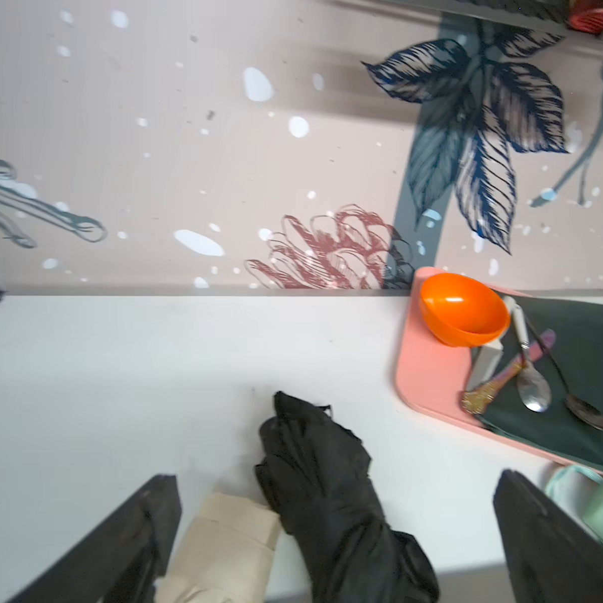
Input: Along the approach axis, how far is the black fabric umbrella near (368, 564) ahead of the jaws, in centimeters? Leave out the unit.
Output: 5.6
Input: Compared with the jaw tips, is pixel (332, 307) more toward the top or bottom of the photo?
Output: top
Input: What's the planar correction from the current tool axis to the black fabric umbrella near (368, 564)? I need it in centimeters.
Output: right 1.9 / down 15.0
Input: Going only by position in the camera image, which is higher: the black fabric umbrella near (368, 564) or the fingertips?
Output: the fingertips
